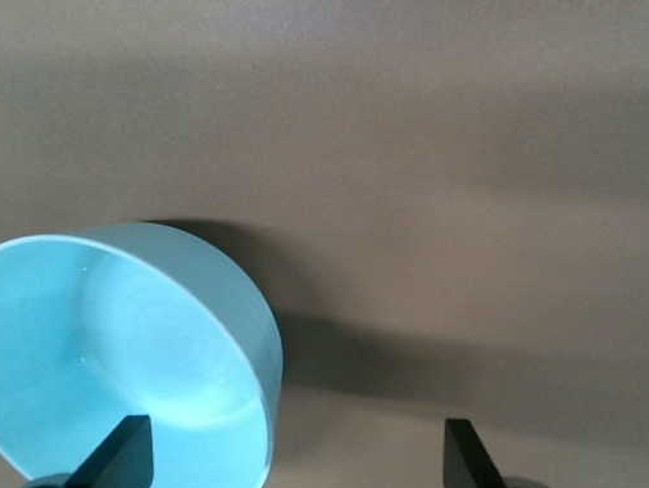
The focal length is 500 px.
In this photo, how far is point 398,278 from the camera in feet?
0.562

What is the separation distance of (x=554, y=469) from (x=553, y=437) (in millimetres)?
16

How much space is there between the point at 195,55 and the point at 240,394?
0.427 feet

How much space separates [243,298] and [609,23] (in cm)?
13.1

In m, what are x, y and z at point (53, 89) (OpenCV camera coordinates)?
(-0.095, -0.054, 0.176)

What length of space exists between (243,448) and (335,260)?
8.4cm

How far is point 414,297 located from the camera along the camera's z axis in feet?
0.567

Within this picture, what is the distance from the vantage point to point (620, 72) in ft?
0.437

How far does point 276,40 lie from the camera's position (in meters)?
0.152

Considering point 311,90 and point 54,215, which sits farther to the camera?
point 54,215

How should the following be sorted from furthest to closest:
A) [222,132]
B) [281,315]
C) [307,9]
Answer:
[281,315] > [222,132] > [307,9]

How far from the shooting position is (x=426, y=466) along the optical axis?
0.200 metres

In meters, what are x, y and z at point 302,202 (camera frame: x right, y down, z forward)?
(-0.008, -0.014, 0.169)

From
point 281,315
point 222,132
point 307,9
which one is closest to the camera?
point 307,9

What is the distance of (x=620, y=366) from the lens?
0.539ft

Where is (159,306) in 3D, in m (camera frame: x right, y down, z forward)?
(-0.066, 0.025, 0.199)

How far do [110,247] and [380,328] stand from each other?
0.311 ft

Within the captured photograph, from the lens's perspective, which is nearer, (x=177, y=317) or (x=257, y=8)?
(x=257, y=8)

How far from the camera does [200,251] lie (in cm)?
16.6

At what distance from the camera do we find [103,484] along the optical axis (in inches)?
4.66

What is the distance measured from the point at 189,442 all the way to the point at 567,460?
15.2 centimetres

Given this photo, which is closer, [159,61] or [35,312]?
[159,61]

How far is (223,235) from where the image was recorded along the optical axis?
0.595 ft
